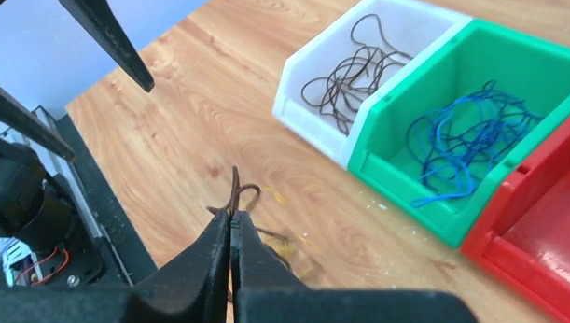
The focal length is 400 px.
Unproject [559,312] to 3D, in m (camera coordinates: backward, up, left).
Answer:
(-0.278, -0.100, -0.181)

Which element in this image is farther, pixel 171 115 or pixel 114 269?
pixel 171 115

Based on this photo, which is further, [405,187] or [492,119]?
[492,119]

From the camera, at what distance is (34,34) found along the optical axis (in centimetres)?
61.7

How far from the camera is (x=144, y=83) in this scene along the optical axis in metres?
0.189

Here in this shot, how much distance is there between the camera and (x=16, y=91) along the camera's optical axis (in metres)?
0.648

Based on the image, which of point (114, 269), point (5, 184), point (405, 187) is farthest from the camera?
point (114, 269)

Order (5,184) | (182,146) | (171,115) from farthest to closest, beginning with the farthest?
1. (171,115)
2. (182,146)
3. (5,184)

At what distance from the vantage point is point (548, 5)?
0.490 meters

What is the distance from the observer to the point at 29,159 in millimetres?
400

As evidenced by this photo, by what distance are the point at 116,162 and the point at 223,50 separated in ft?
0.777

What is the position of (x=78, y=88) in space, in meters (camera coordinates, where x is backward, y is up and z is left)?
(-0.703, 0.134, 0.377)

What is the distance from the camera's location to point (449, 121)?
426 millimetres

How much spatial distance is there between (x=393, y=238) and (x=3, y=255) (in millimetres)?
487

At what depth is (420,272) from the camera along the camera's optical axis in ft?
1.144

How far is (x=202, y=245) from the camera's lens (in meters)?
0.104

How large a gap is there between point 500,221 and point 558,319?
0.071 metres

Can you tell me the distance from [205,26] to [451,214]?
0.518m

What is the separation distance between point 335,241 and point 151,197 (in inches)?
9.25

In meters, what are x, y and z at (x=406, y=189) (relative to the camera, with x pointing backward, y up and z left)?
(-0.351, -0.024, -0.102)

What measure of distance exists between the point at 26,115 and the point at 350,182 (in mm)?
317

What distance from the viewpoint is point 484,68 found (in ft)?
1.351

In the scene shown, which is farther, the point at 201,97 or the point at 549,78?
the point at 201,97
